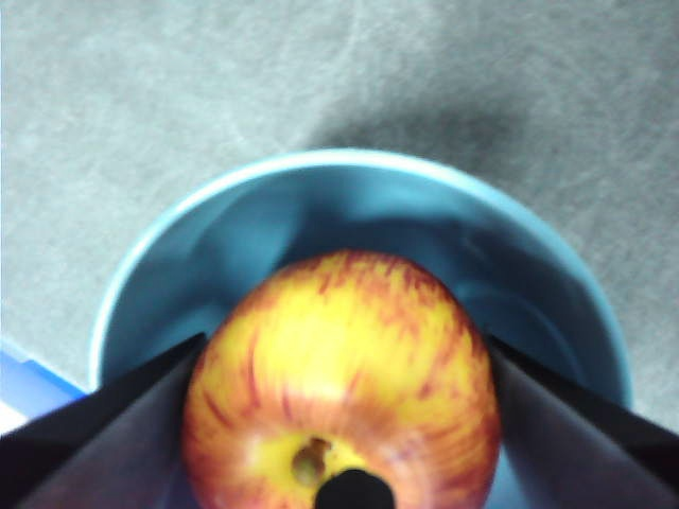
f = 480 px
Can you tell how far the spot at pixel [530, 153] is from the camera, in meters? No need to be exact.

0.14 meters.

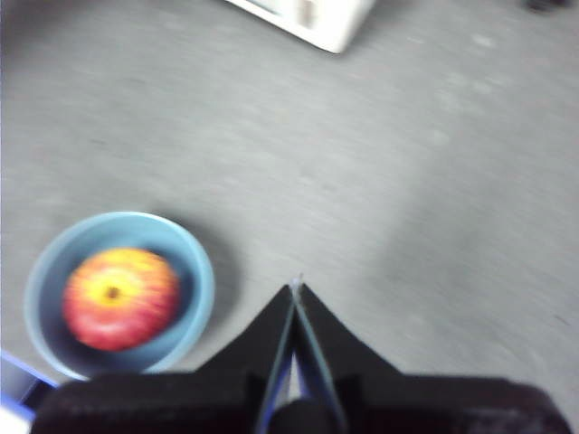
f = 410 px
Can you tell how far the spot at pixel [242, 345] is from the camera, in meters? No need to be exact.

0.09 meters.

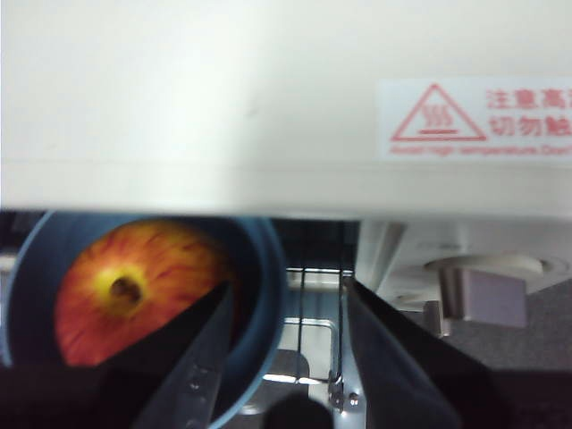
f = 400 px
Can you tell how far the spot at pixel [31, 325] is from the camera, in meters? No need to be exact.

0.17 meters.

